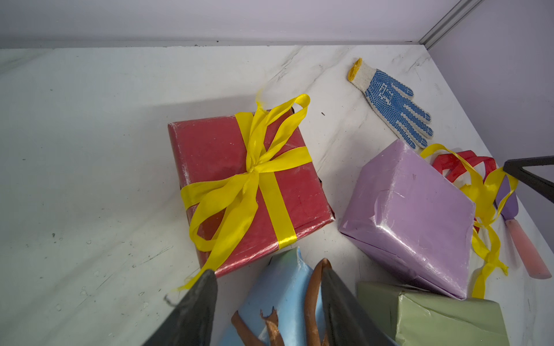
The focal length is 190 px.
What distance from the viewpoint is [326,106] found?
0.358 meters

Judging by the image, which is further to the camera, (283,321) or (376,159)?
(376,159)

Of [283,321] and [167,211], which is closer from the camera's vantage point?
[283,321]

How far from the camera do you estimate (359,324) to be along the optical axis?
6.3 centimetres

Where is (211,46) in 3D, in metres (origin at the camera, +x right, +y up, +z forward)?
(-0.100, 0.192, 0.321)

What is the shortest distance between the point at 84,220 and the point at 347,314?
0.841 ft

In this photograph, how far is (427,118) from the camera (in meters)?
0.437

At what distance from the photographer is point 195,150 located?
0.180 meters

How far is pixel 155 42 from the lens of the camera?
11.66 inches

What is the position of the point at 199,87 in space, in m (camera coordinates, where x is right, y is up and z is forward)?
(-0.108, 0.116, 0.290)

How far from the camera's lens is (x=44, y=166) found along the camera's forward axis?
0.204m

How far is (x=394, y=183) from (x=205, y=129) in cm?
22.8

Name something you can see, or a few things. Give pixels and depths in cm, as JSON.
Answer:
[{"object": "dark red box", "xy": [209, 143], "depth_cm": 18.6}, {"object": "yellow bow", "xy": [254, 173], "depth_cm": 18.0}]

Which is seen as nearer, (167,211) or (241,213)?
(241,213)

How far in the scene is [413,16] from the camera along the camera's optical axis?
19.26 inches

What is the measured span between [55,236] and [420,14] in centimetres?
79.1

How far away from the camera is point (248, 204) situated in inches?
6.47

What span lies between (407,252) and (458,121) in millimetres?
452
